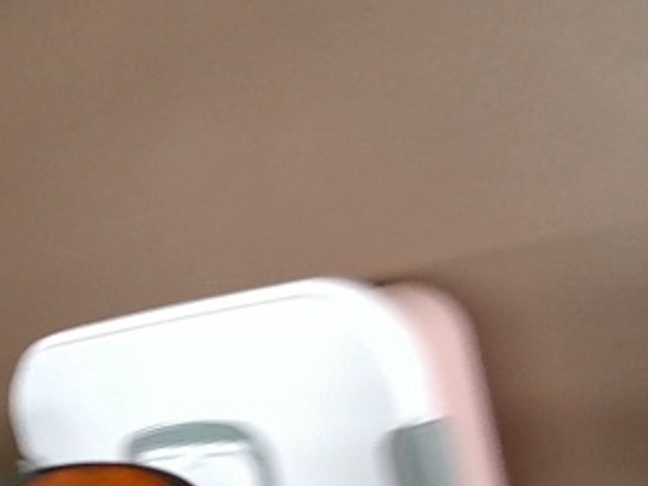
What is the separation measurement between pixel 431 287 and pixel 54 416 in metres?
0.28

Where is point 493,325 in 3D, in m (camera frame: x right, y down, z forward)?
(0.111, 0.056, 0.598)

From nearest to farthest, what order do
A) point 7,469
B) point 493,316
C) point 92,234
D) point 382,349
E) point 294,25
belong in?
point 382,349
point 493,316
point 294,25
point 92,234
point 7,469

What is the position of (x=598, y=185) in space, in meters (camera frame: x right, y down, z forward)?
(0.162, -0.032, 0.558)

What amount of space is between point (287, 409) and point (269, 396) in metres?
0.01

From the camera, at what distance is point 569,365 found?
0.58 m

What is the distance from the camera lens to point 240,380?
0.51m

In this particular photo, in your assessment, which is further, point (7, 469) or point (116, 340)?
point (7, 469)

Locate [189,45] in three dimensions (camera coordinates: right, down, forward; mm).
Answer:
(-106, -152, 683)

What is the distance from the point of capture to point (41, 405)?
1.957ft

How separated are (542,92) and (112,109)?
350mm

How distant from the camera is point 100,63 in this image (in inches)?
28.59

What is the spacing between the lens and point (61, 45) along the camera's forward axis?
74.6 centimetres

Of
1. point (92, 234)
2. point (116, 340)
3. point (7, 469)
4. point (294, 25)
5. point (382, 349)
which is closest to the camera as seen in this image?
point (382, 349)

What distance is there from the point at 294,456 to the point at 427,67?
0.27 m

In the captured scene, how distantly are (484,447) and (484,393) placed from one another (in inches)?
1.51

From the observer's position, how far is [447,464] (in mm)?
459

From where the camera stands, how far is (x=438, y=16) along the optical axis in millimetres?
591

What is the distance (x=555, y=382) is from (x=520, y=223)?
107 mm

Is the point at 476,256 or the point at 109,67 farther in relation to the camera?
the point at 109,67

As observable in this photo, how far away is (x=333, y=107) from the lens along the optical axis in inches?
24.88

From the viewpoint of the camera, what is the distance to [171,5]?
686 mm

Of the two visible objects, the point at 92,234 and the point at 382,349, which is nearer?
the point at 382,349
